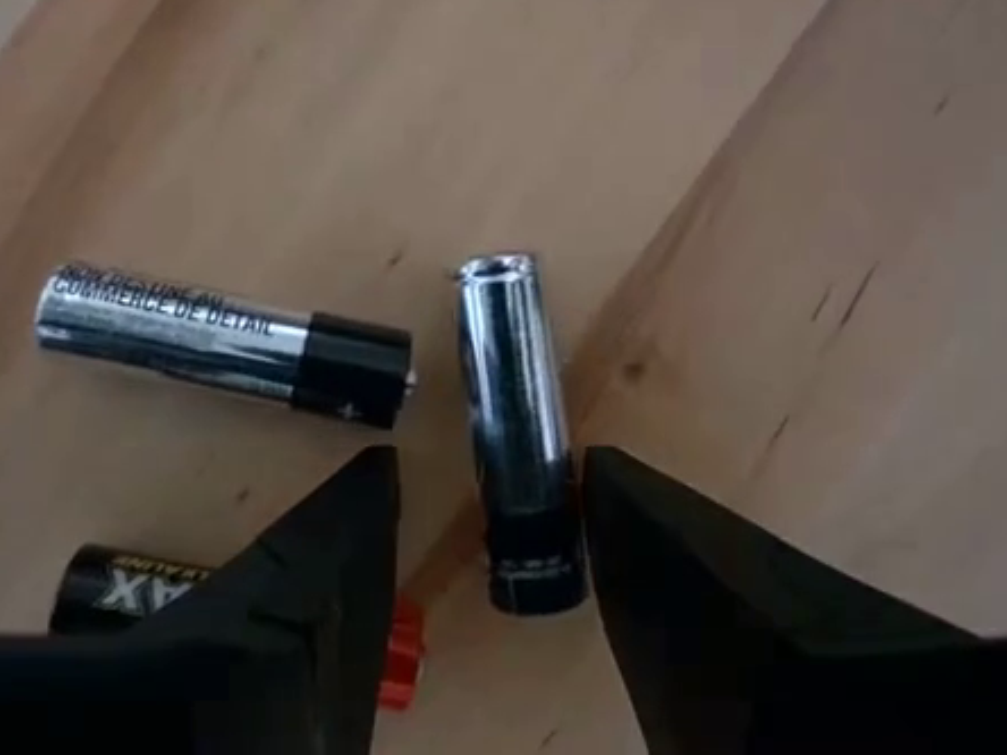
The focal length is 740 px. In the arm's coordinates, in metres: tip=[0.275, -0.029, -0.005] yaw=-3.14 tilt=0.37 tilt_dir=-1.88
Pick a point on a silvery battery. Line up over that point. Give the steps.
Silvery battery: pixel (513, 429)
Going straight down, the gripper lands at: (483, 481)
Offset right in the picture ≈ 0.001 m
Offset up in the picture ≈ 0.010 m
Picture right, in the arm's axes = (cos(yaw), sin(yaw)) = (cos(-3.14), sin(-3.14)) = (-1.000, -0.002)
Picture up, in the arm's axes = (-sin(yaw), cos(yaw)) = (0.002, -1.000)
Move = offset right × picture right + offset up × picture up = 0.001 × (-1.000, -0.002) + 0.010 × (0.002, -1.000) = (-0.001, -0.010) m
New position = tip + move = (0.275, -0.029) + (-0.001, -0.010) = (0.274, -0.039) m
Distance to move = √((-0.001)² + (-0.010)²) = 0.010 m
Lined up already (within 0.02 m)? 0.010 < 0.02, so yes
